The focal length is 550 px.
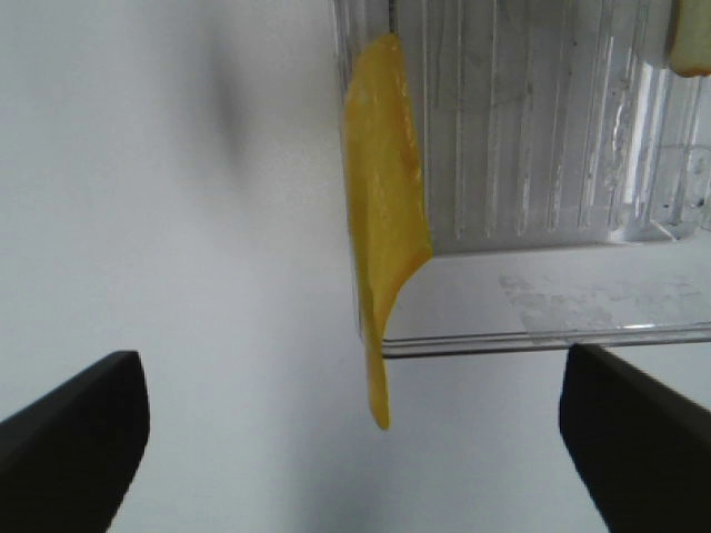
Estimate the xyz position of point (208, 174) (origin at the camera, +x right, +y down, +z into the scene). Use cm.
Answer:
(-5.1, -2.4, 19.3)

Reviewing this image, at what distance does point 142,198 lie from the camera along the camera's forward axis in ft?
0.644

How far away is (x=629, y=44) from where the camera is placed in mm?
176

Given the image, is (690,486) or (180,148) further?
(180,148)

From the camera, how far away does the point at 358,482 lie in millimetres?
255

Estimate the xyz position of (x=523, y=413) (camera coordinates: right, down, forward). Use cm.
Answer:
(7.4, 7.4, 23.9)

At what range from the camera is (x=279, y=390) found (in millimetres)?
233

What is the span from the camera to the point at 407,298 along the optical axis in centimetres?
19.0

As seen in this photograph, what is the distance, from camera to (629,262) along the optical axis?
0.658 ft

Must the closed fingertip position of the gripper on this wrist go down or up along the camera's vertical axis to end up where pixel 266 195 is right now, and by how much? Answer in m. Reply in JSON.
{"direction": "up", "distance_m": 0.048}

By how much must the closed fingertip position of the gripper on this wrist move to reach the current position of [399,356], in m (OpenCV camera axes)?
(0.014, 0.003, 0.043)

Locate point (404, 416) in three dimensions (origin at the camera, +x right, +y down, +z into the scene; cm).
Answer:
(2.2, 7.6, 23.9)

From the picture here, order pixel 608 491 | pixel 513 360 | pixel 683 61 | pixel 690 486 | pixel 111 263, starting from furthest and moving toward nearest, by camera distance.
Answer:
pixel 513 360
pixel 111 263
pixel 683 61
pixel 608 491
pixel 690 486

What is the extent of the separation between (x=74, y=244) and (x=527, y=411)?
195 mm

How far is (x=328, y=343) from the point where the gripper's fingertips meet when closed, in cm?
10.3

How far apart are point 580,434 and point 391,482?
0.162m

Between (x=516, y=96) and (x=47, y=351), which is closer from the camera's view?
(x=516, y=96)

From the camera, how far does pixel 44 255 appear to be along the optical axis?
205mm

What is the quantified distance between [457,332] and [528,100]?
0.264ft

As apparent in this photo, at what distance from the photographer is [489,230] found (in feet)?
0.665

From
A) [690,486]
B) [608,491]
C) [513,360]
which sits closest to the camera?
[690,486]

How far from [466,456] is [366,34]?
18.5 centimetres

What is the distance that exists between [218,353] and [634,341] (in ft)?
0.500

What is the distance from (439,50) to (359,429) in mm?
160

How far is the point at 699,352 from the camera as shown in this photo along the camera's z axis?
226 mm

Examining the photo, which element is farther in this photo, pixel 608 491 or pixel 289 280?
pixel 289 280

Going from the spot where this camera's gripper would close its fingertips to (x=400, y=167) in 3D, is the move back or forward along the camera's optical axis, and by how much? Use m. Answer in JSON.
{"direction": "forward", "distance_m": 0.046}
